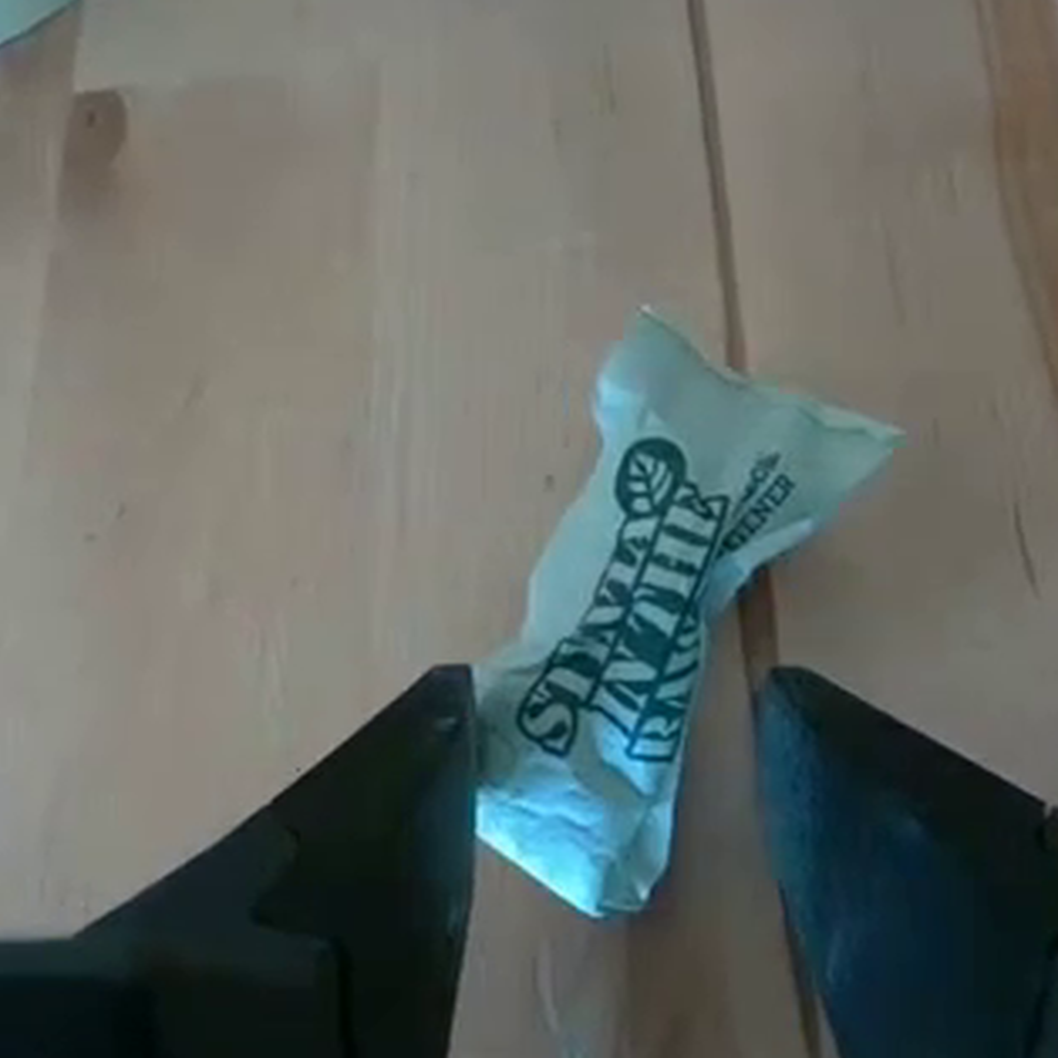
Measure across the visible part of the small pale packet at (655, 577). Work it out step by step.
Real size ≈ 5.2 cm
Edge pixels: (506, 853), (760, 385)
Apparent size = √((760 − 506)² + (853 − 385)²) = 532 px
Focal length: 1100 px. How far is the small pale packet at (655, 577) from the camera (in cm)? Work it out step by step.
Depth = focal length × real size / apparent size = 1100 × 5.2 / 532 = 10.8 cm
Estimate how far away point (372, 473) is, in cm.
12.5
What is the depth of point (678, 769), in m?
0.110
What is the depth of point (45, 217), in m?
0.143
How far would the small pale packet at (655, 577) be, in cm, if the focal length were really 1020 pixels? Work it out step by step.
Depth = focal length × real size / apparent size = 1020 × 5.2 / 532 = 10.0 cm
